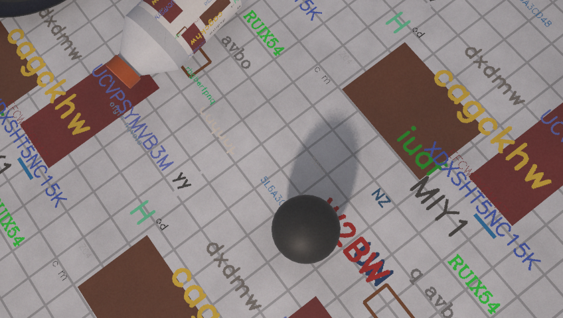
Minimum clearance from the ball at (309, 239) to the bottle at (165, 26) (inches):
6.2
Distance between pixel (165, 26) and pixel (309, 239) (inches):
8.6
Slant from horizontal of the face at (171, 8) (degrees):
14
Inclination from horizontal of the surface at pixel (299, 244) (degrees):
34
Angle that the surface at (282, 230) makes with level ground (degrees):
41
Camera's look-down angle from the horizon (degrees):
76
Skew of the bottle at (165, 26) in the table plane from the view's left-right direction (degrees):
47
